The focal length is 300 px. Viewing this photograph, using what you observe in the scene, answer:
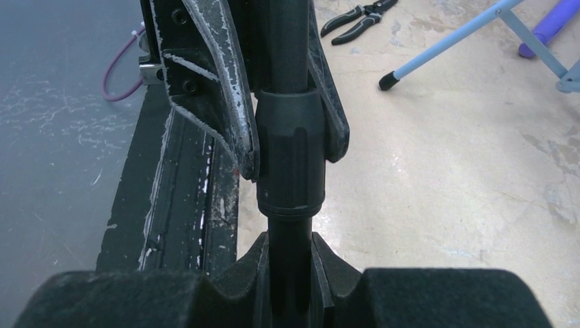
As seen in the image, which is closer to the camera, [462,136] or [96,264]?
[96,264]

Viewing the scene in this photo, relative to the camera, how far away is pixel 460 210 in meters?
0.33

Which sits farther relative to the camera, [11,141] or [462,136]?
[11,141]

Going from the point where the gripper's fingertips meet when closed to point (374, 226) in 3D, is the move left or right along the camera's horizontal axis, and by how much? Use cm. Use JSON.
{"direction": "right", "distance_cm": 9.0}

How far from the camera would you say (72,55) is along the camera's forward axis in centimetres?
50.7

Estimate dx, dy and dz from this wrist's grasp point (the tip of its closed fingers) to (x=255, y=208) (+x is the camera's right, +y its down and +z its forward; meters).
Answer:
(-0.044, 0.011, 0.200)

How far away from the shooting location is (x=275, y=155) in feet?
0.30

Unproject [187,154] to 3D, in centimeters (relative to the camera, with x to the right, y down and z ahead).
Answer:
(-14.2, -1.8, 38.9)

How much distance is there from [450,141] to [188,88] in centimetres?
35.0

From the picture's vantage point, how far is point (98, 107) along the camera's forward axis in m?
0.44

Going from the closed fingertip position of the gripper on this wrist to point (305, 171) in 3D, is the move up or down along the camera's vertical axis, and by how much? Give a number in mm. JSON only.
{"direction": "up", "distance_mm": 35}

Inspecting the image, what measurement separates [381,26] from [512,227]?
1.219 ft

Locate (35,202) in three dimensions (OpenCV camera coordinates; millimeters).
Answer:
(-319, 43, 360)

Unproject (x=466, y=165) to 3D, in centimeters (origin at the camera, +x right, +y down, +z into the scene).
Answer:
(20.8, -0.2, 35.9)

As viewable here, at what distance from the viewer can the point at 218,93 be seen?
0.12 m

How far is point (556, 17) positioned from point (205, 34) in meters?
0.58

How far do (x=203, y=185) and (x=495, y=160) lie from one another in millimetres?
360

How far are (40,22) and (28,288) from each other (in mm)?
523

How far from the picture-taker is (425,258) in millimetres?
305

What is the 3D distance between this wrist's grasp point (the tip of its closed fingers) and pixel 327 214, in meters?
0.20

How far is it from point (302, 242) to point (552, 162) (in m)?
0.40

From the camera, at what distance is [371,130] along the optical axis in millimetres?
396

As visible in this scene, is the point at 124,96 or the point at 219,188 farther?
the point at 124,96

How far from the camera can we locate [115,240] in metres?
0.33

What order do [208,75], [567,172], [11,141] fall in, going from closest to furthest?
[208,75] < [567,172] < [11,141]

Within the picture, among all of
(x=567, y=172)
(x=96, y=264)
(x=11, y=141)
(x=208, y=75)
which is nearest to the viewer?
(x=208, y=75)

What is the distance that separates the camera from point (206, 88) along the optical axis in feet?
0.41
